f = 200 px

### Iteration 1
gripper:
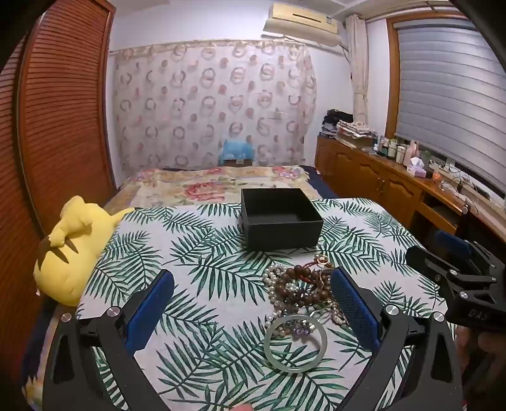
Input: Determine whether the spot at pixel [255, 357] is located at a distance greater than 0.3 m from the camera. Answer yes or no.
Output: no
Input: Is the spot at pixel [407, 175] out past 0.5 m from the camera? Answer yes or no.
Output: yes
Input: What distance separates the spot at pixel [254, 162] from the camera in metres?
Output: It's 2.200 m away.
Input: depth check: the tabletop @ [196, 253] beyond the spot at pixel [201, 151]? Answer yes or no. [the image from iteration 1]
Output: no

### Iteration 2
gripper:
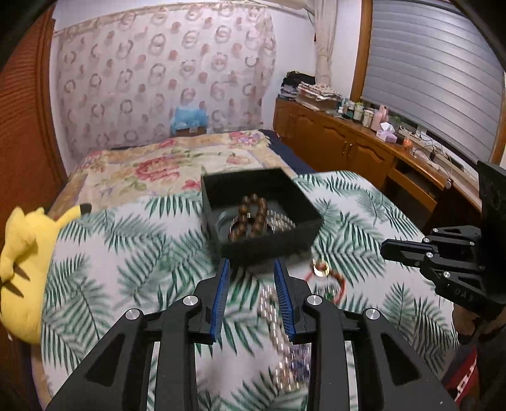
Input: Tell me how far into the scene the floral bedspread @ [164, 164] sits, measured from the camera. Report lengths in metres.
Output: Approximately 0.979 m.
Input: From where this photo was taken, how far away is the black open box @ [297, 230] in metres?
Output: 0.212 m or so.
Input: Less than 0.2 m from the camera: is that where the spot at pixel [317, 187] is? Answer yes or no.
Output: no
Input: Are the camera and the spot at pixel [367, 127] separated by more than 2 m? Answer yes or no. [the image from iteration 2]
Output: no
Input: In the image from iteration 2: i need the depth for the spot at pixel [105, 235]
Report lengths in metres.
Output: It's 0.234 m away.

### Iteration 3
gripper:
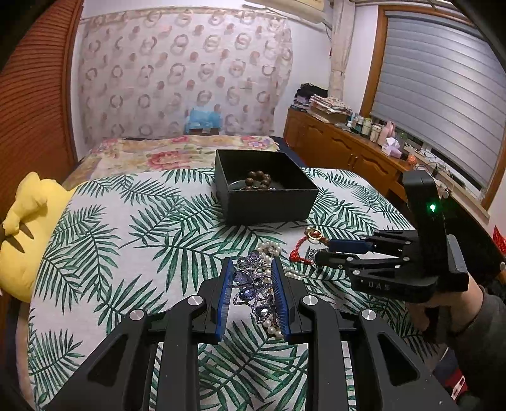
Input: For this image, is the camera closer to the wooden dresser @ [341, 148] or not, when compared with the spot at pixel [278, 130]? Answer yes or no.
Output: yes
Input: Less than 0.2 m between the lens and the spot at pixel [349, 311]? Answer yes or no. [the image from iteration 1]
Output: yes

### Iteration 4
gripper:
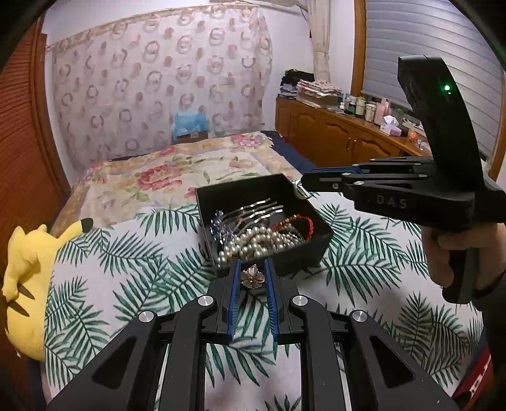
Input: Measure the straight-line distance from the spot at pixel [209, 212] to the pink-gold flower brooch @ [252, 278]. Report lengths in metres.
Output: Best guess: 0.153 m.
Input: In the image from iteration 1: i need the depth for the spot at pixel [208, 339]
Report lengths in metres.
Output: It's about 0.189 m away.
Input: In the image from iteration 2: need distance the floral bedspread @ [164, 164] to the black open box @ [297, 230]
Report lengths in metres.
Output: About 0.983 m apart.
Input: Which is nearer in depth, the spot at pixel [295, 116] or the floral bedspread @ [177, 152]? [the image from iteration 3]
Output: It looks like the floral bedspread @ [177, 152] is nearer.
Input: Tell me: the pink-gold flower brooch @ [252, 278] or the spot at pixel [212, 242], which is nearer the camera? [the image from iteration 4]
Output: That would be the pink-gold flower brooch @ [252, 278].
